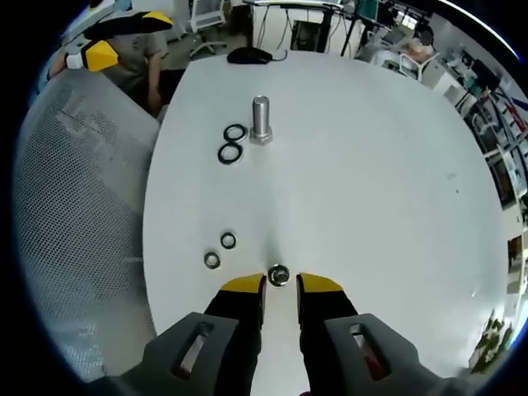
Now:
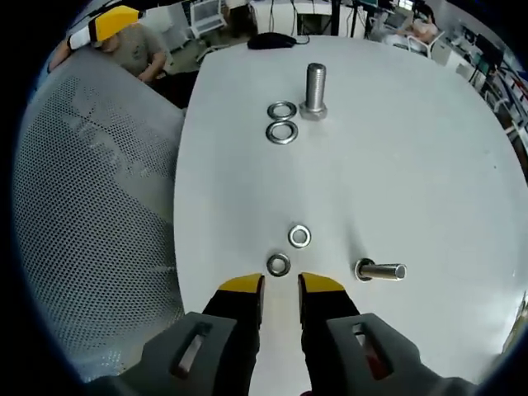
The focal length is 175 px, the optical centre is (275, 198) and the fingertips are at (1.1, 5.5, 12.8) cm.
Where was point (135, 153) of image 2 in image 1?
[116, 156]
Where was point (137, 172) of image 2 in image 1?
[117, 173]
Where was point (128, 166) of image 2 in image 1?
[110, 167]
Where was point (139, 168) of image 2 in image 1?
[118, 169]
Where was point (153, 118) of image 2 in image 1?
[132, 127]
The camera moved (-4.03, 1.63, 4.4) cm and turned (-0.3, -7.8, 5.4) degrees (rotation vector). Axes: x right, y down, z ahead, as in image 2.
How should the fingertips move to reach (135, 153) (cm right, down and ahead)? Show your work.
Same point in image 1: (116, 156)
Lens distortion: too large to triangulate
Depth by eye ≈ 16.1 cm
Right of the camera ≈ -17.3 cm
Down from the camera ≈ -5.5 cm
From the fingertips = (right, down, depth) − fingertips = (-17.3, -5.5, 16.1) − (1.1, 5.5, 12.8) = (-18.4, -11.0, 3.3) cm
Would closing now pinch that exact spot? no
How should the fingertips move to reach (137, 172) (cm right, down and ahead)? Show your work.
Same point in image 1: (117, 173)
Lens distortion: too large to triangulate
Depth by eye ≈ 16.1 cm
Right of the camera ≈ -16.6 cm
Down from the camera ≈ -3.0 cm
From the fingertips = (right, down, depth) − fingertips = (-16.6, -3.0, 16.1) − (1.1, 5.5, 12.8) = (-17.7, -8.5, 3.3) cm
Would closing now pinch that exact spot? no
